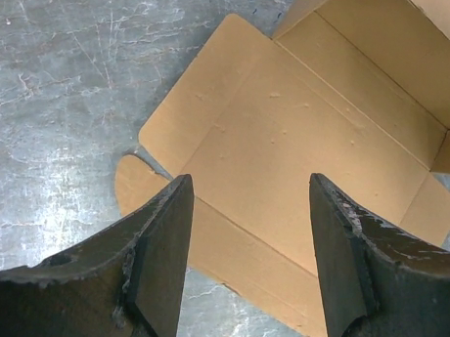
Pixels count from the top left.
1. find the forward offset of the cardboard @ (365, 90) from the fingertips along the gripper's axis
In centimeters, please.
Roughly 24.0 cm.
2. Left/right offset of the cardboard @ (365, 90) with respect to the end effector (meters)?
0.135 m right.
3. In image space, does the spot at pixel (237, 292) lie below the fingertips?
Yes.
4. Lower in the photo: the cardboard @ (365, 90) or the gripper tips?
The gripper tips.
